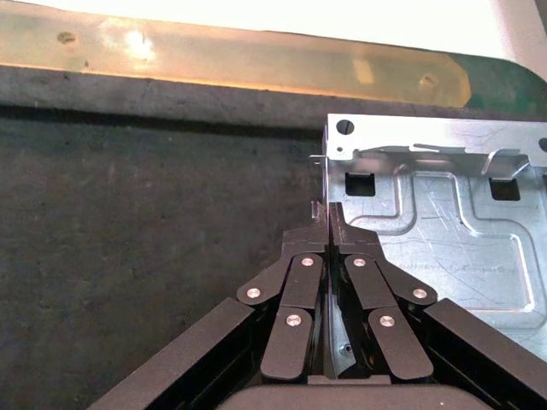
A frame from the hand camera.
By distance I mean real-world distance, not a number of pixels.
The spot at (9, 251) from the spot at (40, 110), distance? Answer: approx. 0.065 metres
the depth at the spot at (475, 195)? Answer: approx. 0.176 metres
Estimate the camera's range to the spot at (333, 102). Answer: approx. 0.191 metres
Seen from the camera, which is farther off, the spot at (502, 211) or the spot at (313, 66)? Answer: the spot at (313, 66)
